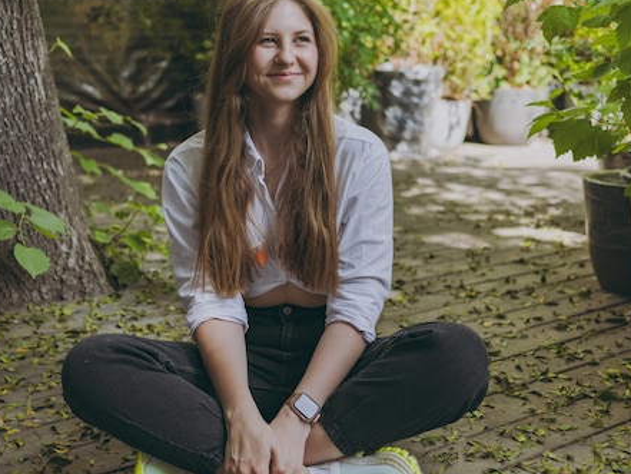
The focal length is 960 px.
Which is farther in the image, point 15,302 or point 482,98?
point 482,98

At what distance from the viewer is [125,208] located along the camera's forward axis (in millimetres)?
5015

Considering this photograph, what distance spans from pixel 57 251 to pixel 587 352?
1.84 meters

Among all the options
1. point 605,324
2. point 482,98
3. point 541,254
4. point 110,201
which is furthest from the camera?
point 482,98

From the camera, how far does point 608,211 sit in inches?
133

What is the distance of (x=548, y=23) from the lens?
1989mm

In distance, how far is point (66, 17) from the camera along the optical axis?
22.5 feet

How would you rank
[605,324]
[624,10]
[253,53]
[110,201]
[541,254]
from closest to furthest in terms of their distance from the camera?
1. [624,10]
2. [253,53]
3. [605,324]
4. [541,254]
5. [110,201]

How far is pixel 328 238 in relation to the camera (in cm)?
216

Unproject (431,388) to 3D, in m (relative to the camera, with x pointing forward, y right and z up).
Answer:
(1.98, 0.24, -0.31)

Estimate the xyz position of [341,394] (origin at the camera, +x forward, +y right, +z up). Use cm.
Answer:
(202, 5, -33)

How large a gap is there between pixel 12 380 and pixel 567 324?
5.78 feet

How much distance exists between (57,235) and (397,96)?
393 centimetres

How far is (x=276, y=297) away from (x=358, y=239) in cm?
24

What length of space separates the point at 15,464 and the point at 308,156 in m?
0.97

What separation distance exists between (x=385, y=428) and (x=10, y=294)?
5.96 ft

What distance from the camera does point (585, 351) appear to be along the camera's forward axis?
293 cm

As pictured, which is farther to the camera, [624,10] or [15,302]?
[15,302]

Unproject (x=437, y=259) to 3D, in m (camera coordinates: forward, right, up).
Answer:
(4.10, 0.52, -0.10)

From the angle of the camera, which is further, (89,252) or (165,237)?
(165,237)

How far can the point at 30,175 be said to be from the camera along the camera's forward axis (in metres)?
3.32

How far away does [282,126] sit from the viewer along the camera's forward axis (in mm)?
2276

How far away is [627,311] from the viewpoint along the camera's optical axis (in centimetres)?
329
